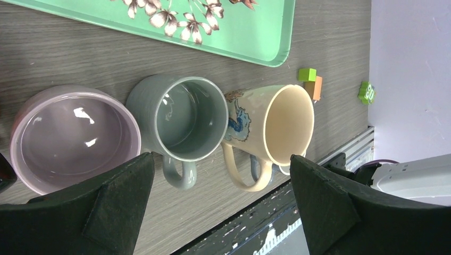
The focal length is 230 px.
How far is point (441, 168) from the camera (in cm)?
36.1
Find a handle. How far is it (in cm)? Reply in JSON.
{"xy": [183, 181], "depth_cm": 26.1}
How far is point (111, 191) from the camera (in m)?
0.092
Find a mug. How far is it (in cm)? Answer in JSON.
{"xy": [176, 104], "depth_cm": 31.8}
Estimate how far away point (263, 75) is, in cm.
41.4
